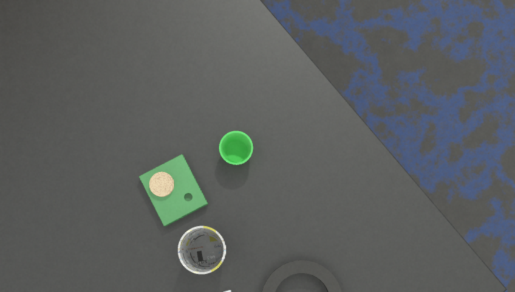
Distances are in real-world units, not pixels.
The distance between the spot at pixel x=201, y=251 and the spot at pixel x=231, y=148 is 14.9 centimeters.
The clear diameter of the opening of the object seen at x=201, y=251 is 5.6 centimeters.
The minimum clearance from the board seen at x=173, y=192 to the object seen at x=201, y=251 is 3.1 centimeters.
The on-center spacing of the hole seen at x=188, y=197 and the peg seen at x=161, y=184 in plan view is 4.0 centimeters.
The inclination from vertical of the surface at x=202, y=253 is 90 deg.
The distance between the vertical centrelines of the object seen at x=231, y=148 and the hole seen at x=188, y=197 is 9.3 centimeters.
